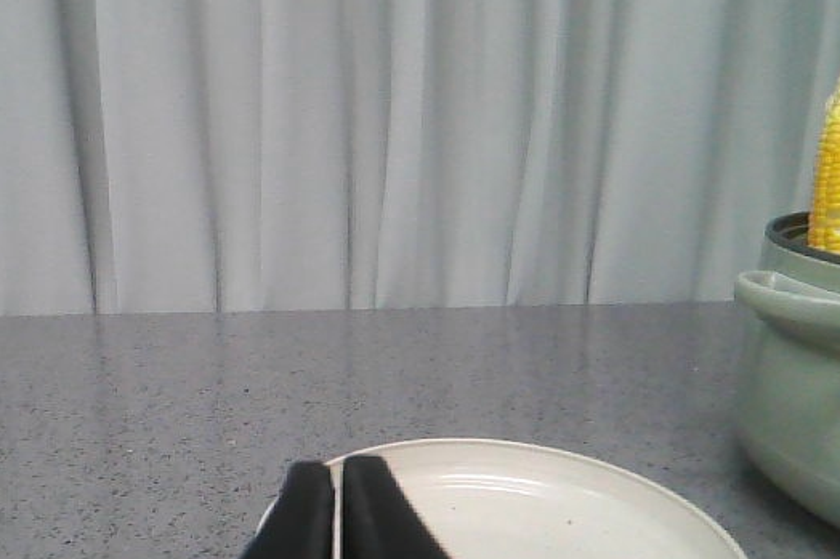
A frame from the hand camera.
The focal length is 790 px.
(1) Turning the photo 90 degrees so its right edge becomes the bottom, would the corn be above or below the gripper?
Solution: below
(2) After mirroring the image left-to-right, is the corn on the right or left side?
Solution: left
